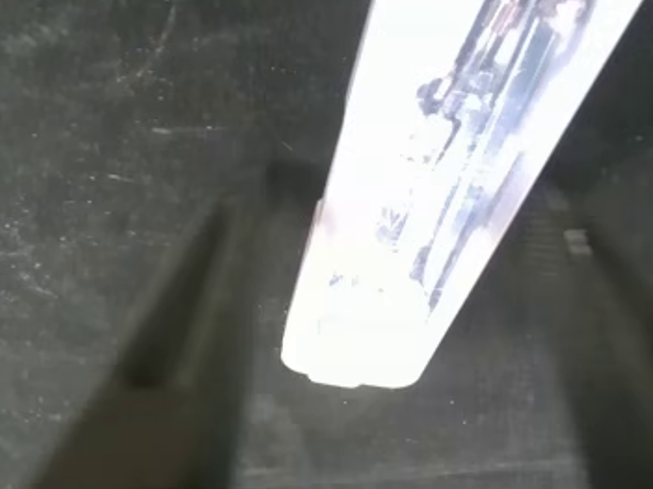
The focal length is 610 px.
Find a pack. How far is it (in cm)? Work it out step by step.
Position in the image: (484, 93)
Opposite edges: (358, 48), (545, 159)
Size in pixels = sqrt((545 - 358)^2 + (159 - 48)^2) = 217 px
Physical size ≈ 3.6 cm
Distance from the camera = focal length * physical size / size in pixels = 610 * 3.6 / 217 = 10.1 cm
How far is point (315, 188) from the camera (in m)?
0.12
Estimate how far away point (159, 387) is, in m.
0.07
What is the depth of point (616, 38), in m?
0.09
